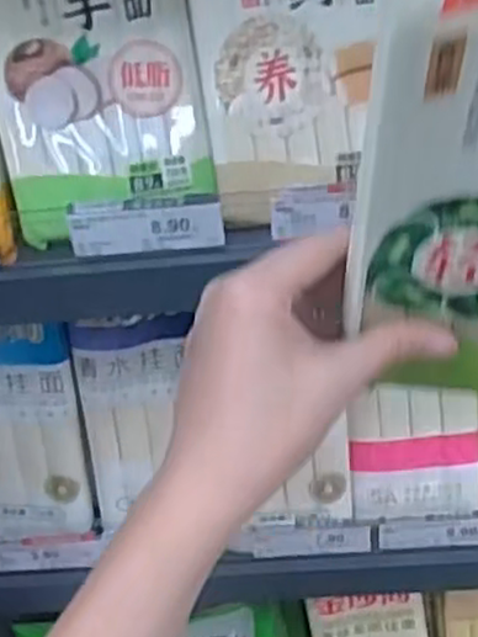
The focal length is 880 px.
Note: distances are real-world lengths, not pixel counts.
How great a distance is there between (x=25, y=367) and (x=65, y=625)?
1.331 ft

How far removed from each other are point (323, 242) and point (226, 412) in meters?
0.08

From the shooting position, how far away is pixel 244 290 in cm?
35.1

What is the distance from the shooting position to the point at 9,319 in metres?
0.69

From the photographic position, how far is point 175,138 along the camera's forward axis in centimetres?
62.0

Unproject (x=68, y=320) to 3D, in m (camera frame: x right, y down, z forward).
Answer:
(-0.136, 0.002, 0.707)

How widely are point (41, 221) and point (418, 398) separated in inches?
13.46

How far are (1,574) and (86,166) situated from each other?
0.40 meters

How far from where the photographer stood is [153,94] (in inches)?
24.16

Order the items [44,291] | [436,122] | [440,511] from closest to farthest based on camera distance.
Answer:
[436,122], [44,291], [440,511]

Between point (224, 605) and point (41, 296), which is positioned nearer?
point (41, 296)

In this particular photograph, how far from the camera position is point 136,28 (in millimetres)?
608

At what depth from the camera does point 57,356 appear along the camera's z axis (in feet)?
2.37

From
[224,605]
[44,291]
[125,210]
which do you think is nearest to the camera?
[125,210]

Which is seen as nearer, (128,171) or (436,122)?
(436,122)

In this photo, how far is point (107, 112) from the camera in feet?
2.01

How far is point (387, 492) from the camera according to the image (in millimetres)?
756

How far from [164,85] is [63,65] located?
0.224ft

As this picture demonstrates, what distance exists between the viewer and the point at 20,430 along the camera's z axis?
0.76 metres

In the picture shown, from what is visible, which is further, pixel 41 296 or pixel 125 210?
pixel 41 296

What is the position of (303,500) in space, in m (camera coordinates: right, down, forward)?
(0.055, 0.155, 0.738)

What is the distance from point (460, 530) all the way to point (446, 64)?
0.54 metres

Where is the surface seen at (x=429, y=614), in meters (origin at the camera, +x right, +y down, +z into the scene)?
(0.190, 0.294, 0.858)
